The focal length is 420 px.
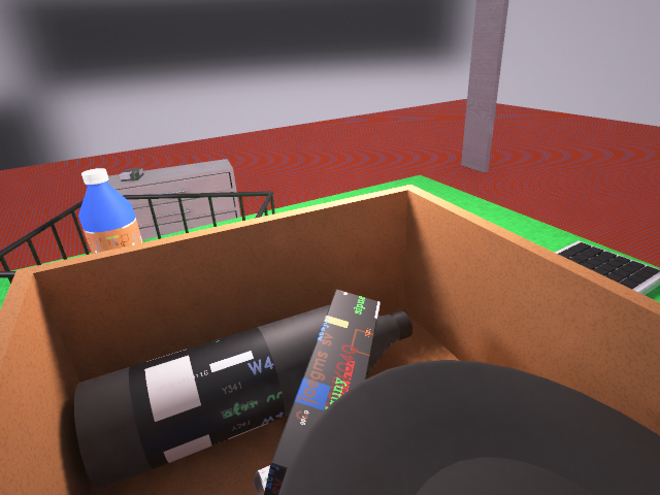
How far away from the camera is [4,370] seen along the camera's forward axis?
25.5 centimetres

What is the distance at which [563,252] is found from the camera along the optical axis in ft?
2.124

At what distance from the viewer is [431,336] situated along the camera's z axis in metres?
0.510

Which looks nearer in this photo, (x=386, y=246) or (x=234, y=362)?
(x=234, y=362)

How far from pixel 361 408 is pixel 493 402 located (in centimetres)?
9.1

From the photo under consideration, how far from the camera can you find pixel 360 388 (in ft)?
0.778

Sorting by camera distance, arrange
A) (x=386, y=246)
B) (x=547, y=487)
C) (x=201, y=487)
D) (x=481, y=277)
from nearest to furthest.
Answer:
(x=547, y=487)
(x=201, y=487)
(x=481, y=277)
(x=386, y=246)

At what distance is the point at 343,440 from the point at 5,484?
18.0 cm

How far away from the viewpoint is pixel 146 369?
1.173ft

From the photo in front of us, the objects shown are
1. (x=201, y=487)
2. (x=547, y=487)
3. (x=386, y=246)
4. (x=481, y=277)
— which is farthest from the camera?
(x=386, y=246)

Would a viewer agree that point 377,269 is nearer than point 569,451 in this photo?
No

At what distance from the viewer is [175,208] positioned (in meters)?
1.735

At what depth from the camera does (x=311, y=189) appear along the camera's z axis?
282.0cm

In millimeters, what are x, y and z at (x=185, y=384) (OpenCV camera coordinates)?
(-119, 112, 348)

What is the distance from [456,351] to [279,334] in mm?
208

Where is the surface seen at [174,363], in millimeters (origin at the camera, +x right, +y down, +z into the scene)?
(-133, 99, 362)

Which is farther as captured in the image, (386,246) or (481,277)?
(386,246)

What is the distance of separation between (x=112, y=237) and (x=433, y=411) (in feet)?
1.653

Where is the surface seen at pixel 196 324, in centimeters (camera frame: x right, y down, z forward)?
(-13.8, 8.0, 43.8)

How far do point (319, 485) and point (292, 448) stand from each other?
0.053m

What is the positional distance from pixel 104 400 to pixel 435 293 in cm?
34.0

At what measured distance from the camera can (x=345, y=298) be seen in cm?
37.8

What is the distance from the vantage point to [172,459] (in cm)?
35.2
